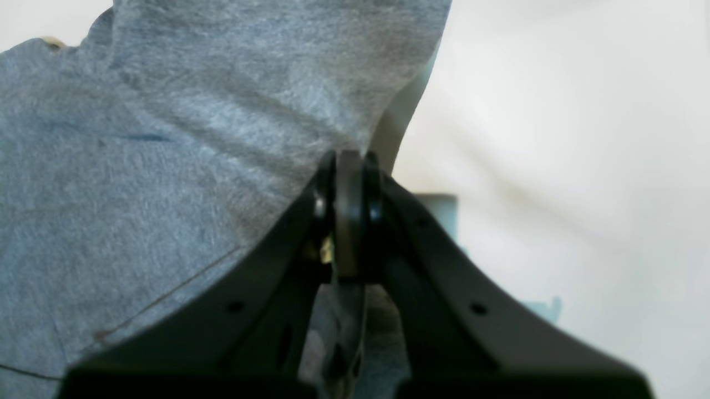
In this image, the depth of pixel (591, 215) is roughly 6.5 inches.
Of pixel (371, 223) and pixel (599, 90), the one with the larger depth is pixel (599, 90).
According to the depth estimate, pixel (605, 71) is 6.0 inches from the camera.
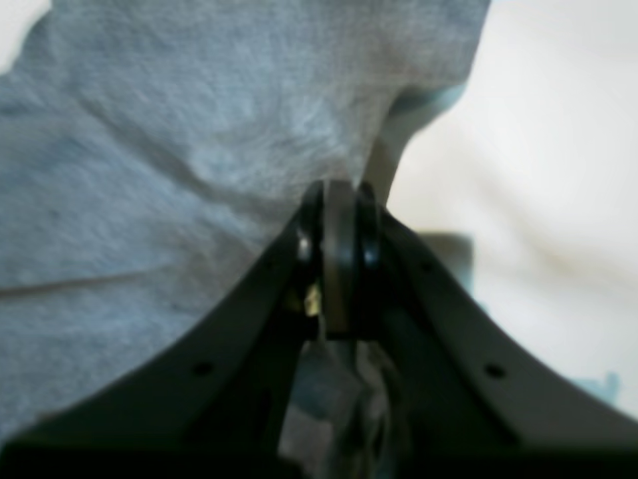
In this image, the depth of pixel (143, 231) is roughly 6.3 inches.
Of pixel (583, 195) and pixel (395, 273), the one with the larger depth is pixel (583, 195).
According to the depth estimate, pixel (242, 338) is 2.6 inches from the camera.
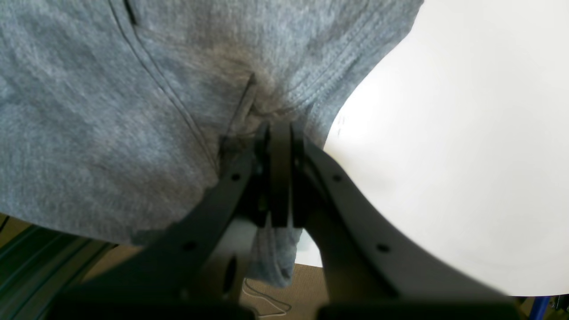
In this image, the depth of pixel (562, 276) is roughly 8.8 inches.
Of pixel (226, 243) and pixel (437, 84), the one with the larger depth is pixel (437, 84).
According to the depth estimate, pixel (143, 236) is 6.2 inches from the camera.
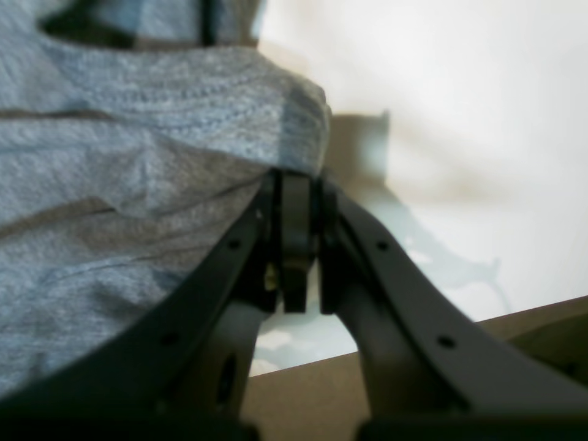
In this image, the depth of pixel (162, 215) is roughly 6.0 inches.
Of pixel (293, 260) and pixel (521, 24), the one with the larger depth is pixel (521, 24).
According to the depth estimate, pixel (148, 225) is 6.0 inches from the camera.
